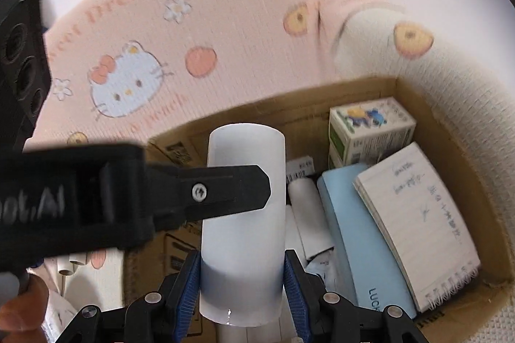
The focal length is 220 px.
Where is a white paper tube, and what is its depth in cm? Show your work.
Location: (243, 247)
Edges: (203, 223), (284, 226)
Span in pixels = √((284 - 203)² + (226 - 223)²) = 81 px
True span ≈ 4.1 cm
Distance from the camera = focal length × true span / span in pixels = 220 × 4.1 / 81 = 11.1 cm
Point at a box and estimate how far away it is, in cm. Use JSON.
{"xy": [368, 131], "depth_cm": 17.4}
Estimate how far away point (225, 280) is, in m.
0.10
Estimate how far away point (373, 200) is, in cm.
17.3
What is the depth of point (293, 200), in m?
0.28
